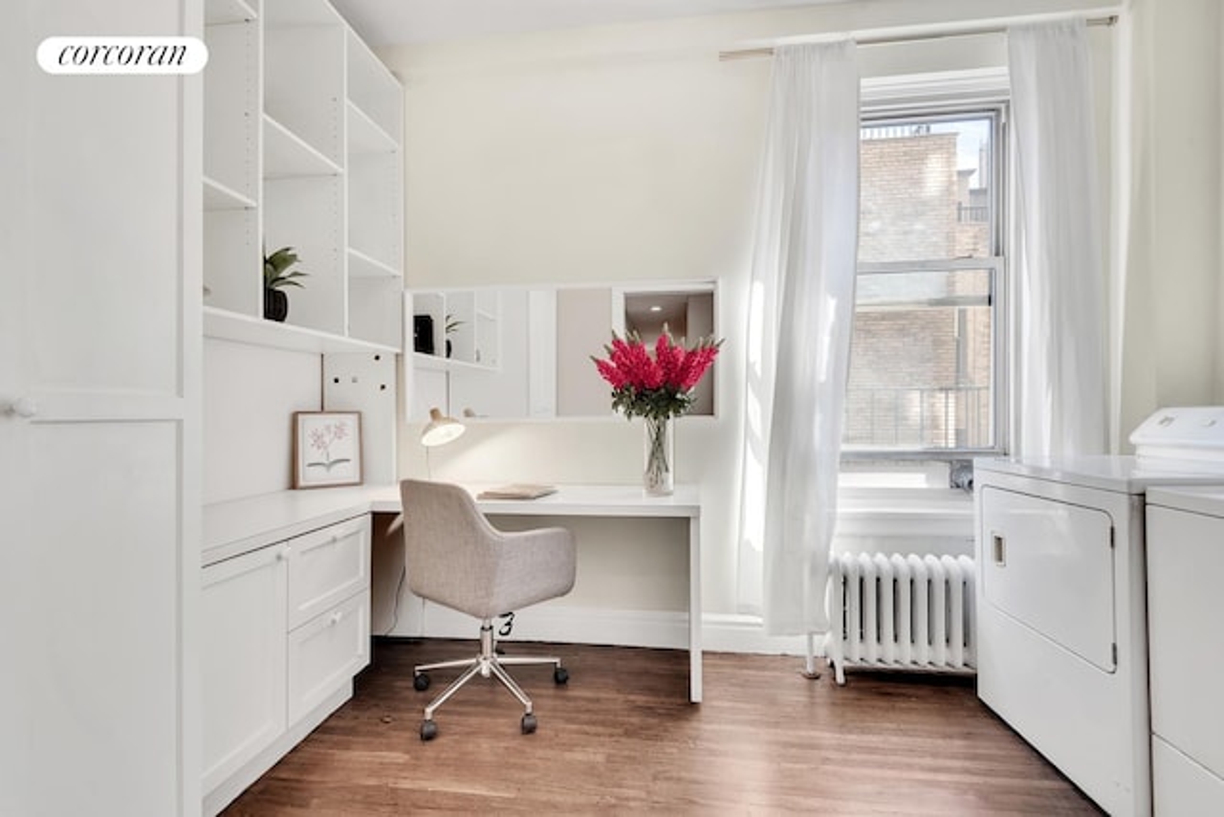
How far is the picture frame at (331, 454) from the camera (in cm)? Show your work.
Edge pixels: (327, 411), (327, 487)
Real size ~ 32.4 cm
Apparent size = 487 - 411 = 76 px
Focal length ~ 590 px
Distance from the camera = focal length * real size / apparent size = 590 * 32.4 / 76 = 251.5 cm
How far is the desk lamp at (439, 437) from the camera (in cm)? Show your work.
Edge pixels: (465, 425), (426, 477)
Real size ~ 26.1 cm
Apparent size = sqrt((465 - 426)**2 + (477 - 425)**2) = 65 px
Distance from the camera = focal length * real size / apparent size = 590 * 26.1 / 65 = 236.9 cm
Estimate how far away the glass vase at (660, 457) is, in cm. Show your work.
Edge pixels: (658, 419), (658, 496)
Real size ~ 30.5 cm
Apparent size = 496 - 419 = 77 px
Distance from the camera = focal length * real size / apparent size = 590 * 30.5 / 77 = 233.7 cm
